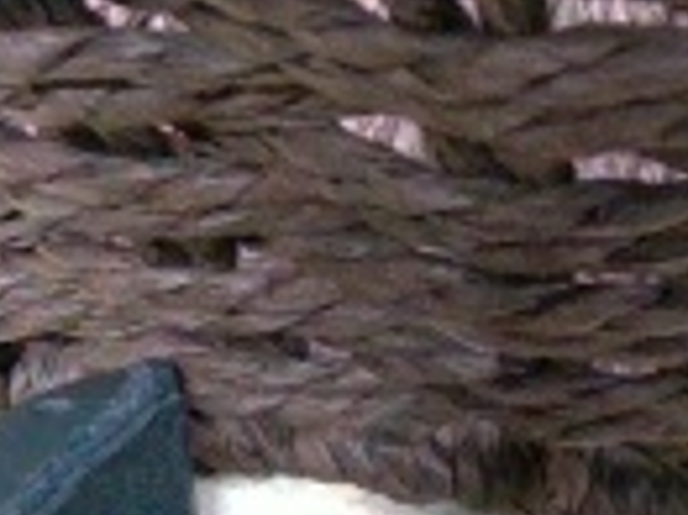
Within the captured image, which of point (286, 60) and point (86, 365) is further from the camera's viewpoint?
point (86, 365)

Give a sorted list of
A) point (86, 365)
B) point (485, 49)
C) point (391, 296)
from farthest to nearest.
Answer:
point (86, 365) → point (391, 296) → point (485, 49)

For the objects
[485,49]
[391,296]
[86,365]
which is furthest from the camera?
[86,365]

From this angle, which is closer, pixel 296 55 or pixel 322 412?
pixel 296 55

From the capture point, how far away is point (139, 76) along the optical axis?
0.059 m

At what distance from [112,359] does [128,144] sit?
0.026 meters

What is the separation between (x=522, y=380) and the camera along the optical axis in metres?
0.074

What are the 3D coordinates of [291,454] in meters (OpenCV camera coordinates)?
(-0.004, 0.017, 0.100)

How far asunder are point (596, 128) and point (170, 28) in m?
0.021

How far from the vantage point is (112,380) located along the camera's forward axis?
0.085 m

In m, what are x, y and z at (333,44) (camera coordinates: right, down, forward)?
(0.000, -0.009, 0.051)

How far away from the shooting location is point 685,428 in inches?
2.73

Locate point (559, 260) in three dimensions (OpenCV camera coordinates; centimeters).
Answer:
(1.2, 0.0, 6.2)

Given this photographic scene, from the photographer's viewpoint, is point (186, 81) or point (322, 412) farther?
point (322, 412)

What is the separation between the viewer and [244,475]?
10.7cm

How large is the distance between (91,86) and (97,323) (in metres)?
0.027

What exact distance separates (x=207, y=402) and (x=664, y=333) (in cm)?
3.9

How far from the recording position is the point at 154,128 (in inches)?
2.59

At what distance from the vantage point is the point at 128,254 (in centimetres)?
7.7

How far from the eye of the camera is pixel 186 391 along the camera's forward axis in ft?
0.288

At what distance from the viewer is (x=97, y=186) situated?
2.74 inches
